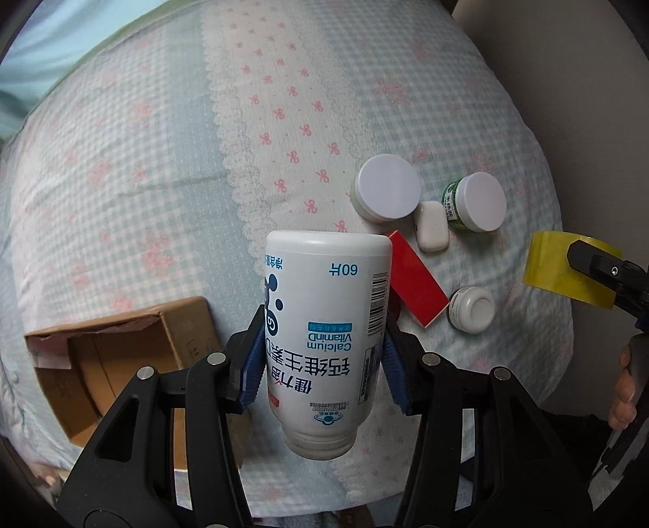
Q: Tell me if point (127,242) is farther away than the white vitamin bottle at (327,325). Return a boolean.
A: true
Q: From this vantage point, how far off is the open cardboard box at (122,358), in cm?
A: approximately 23.1 cm
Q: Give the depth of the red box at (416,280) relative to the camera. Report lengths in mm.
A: approximately 237 mm
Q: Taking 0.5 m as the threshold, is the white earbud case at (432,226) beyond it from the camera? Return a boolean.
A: false
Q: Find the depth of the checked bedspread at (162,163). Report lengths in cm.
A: approximately 25.2 cm
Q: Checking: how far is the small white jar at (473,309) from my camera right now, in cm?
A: approximately 23.6 cm
